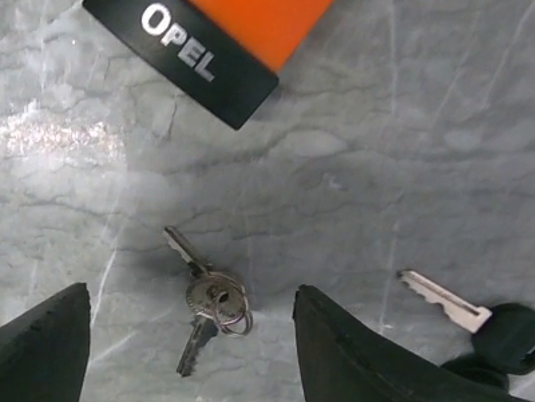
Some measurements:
Would you say the key located at [514, 339] is left or right of the gripper?
Confirmed: right.
Camera distance of the key located at [514, 339] in cm?
I'd estimate 16.2 centimeters.
